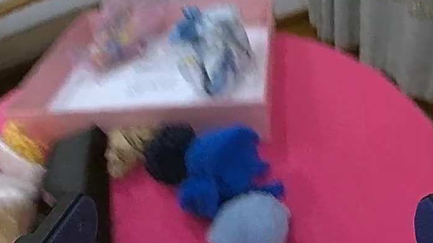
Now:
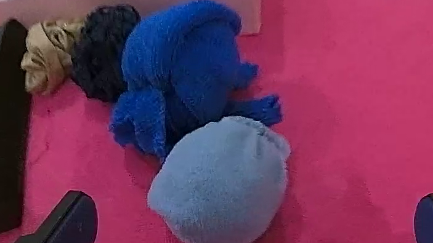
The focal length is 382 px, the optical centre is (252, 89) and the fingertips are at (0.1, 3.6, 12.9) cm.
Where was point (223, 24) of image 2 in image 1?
[248, 138]
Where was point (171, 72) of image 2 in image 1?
[218, 165]
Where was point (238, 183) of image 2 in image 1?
[262, 227]
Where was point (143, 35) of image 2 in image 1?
[198, 144]
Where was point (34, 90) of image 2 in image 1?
[115, 175]
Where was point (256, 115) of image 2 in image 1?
[269, 190]
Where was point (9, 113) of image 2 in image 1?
[100, 190]
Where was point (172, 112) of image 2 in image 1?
[219, 190]
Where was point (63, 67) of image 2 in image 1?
[137, 161]
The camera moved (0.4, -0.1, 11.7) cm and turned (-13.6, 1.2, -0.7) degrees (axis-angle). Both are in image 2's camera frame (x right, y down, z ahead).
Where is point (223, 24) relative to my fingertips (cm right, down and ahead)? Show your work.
In image 1: (248, 138)
Lens distortion: too large to triangulate
Depth ≈ 16.3 cm
Right of the camera = (x − centre x) × depth / focal length = (223 − 252) × 16.3 / 382 = -1.2 cm
Down from the camera = (y − centre y) × depth / focal length = (24 − 89) × 16.3 / 382 = -2.8 cm
From the fingertips = (right, down, depth) − fingertips = (-1.2, -2.8, 16.3) − (0.1, 3.6, 12.9) = (-1.3, -6.4, 3.4) cm
Is that point where the fingertips would close? no
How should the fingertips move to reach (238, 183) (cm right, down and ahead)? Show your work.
In image 1: (262, 227)
Lens distortion: too large to triangulate
Depth ≈ 12.4 cm
Right of the camera = (x − centre x) × depth / focal length = (238 − 252) × 12.4 / 382 = -0.5 cm
Down from the camera = (y − centre y) × depth / focal length = (183 − 89) × 12.4 / 382 = 3.1 cm
From the fingertips = (right, down, depth) − fingertips = (-0.5, 3.1, 12.4) − (0.1, 3.6, 12.9) = (-0.6, -0.5, -0.5) cm
Is that point where the fingertips would close? yes
